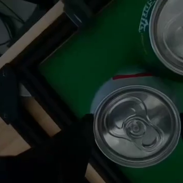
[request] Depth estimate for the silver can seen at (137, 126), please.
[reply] roughly 3.8 inches
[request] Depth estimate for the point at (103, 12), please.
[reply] roughly 7.7 inches
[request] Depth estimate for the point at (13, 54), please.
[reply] roughly 8.6 inches
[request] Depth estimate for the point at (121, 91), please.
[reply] roughly 3.8 inches
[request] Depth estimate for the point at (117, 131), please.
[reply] roughly 4.0 inches
